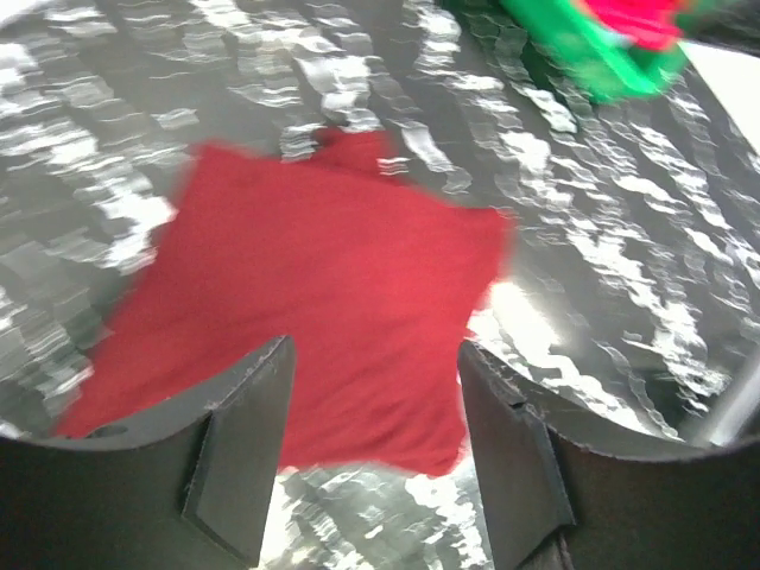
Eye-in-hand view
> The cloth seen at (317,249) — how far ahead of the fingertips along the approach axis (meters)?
The cloth seen at (317,249) is 0.192 meters ahead.
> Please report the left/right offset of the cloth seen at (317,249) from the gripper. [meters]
0.053 meters to the left.
